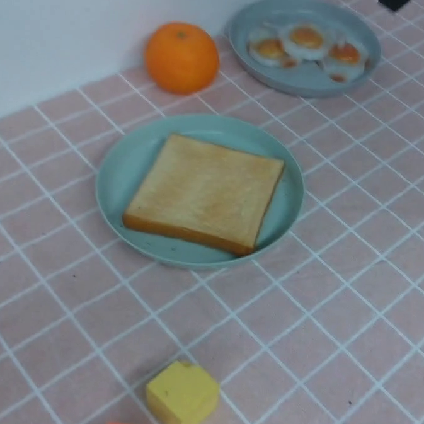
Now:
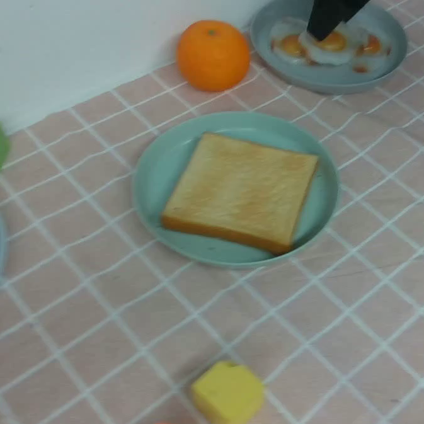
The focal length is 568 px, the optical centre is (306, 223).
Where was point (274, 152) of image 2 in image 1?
[239, 155]
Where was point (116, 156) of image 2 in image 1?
[80, 155]
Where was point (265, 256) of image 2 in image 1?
[228, 257]
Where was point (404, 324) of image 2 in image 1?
[362, 329]
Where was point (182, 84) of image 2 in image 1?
[150, 85]
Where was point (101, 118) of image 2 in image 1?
[66, 116]
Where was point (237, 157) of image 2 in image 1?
[203, 160]
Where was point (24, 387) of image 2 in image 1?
out of view
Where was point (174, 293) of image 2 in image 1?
[133, 293]
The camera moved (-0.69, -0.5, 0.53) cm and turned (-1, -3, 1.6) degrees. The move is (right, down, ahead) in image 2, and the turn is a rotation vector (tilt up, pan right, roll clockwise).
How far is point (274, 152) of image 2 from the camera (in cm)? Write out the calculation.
In image 1: (239, 155)
Lens distortion: small
Corrected for the turn = (239, 155) rotated by (1, 3, -1.6) degrees = (267, 147)
Shift in x = 267 − 274 = -7 px, too small to triangulate
Depth by eye ≈ 56.2 cm
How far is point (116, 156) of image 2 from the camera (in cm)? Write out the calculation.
In image 1: (80, 155)
Lens distortion: small
Corrected for the turn = (80, 155) rotated by (1, 3, -1.6) degrees = (111, 152)
Shift in x = 111 − 116 = -5 px, too small to triangulate
Depth by eye ≈ 58.3 cm
